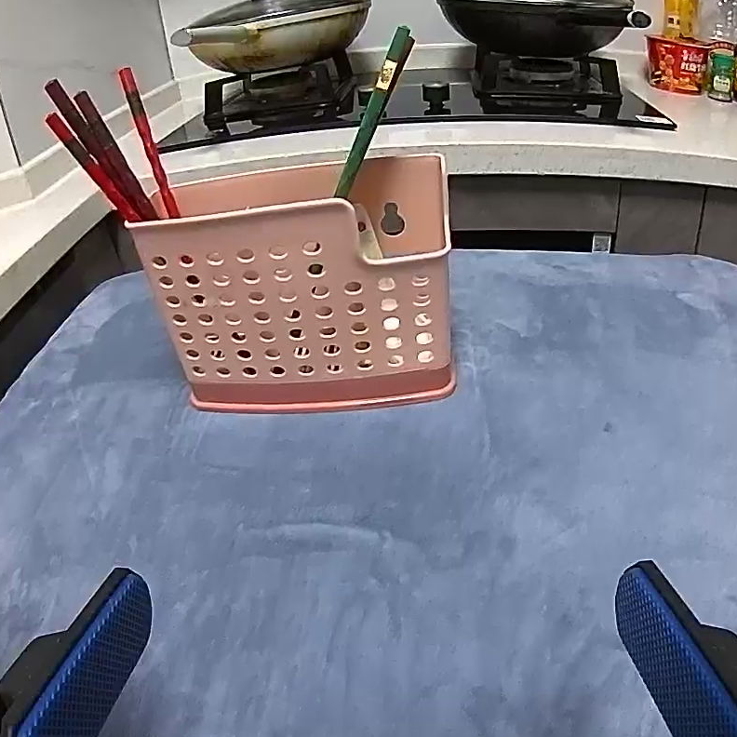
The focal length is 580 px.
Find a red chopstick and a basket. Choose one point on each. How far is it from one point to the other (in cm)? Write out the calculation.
Red chopstick: at (58, 126), depth ≈ 25.4 cm
Basket: at (275, 310), depth ≈ 33.0 cm
Difference in the image plane ≈ 15.4 cm
Depth difference = 33.0 − 25.4 = 7.6 cm
Distance = √(difference in the image plane² + depth difference²) = √(15.4² + 7.6²) = 17.2 cm
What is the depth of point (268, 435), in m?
0.370
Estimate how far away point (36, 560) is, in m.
0.307
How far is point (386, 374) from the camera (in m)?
0.366
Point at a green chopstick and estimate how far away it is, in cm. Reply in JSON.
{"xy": [399, 46], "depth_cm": 26.4}
